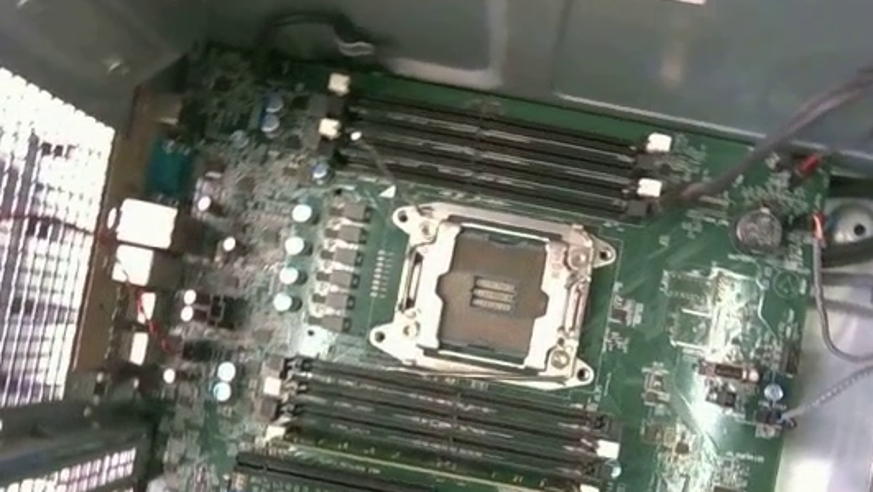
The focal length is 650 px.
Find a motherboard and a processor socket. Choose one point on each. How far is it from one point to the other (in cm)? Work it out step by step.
Motherboard: at (443, 320), depth ~ 29.7 cm
Processor socket: at (494, 282), depth ~ 29.9 cm
Gap in the image plane ~ 2.9 cm
Depth gap = 29.9 - 29.7 = 0.2 cm
Total distance = sqrt(gap in the image plane**2 + depth gap**2) = sqrt(2.9**2 + 0.2**2) = 2.9 cm
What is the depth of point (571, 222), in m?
0.30
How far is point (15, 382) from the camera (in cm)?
23.6
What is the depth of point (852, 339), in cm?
31.2
